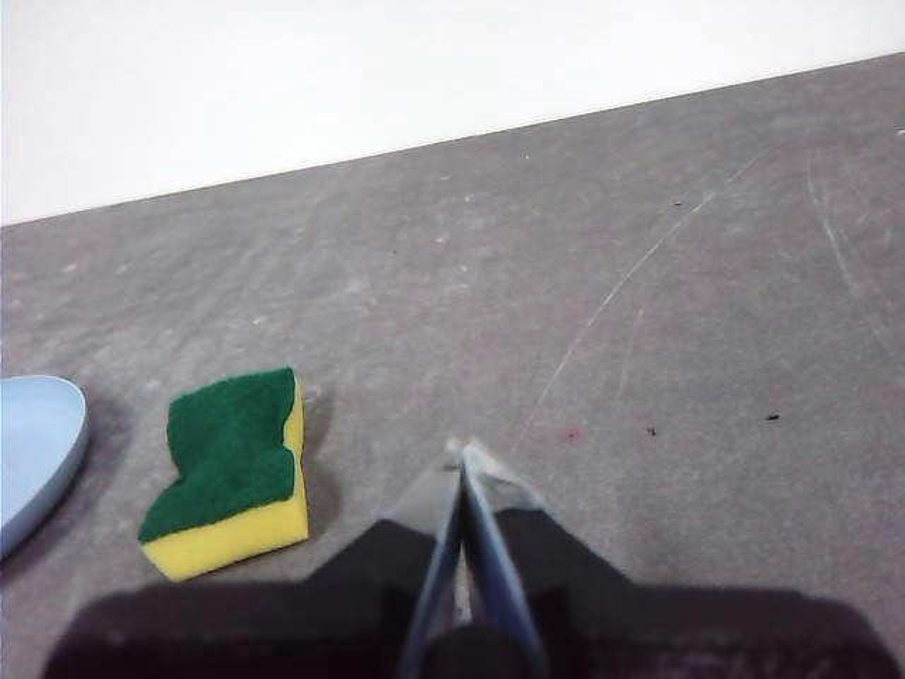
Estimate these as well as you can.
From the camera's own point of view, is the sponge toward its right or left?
left
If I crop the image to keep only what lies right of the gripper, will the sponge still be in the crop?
no
